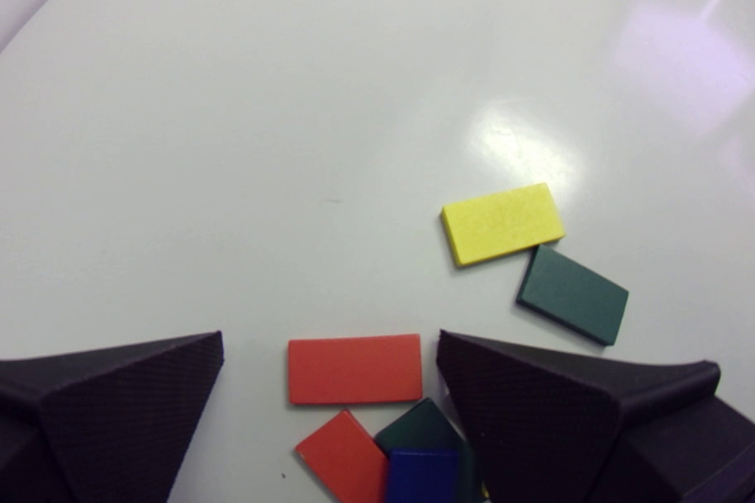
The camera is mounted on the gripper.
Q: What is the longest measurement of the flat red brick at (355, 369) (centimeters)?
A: approx. 4.2 cm
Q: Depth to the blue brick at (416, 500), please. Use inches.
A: approx. 3.6 in
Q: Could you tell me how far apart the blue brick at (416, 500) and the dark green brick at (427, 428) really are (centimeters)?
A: approx. 2.4 cm
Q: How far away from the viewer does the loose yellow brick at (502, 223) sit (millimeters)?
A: approx. 116 mm
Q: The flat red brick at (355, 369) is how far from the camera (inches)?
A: approx. 4.4 in
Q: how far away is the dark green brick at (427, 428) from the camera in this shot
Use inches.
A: approx. 4.1 in
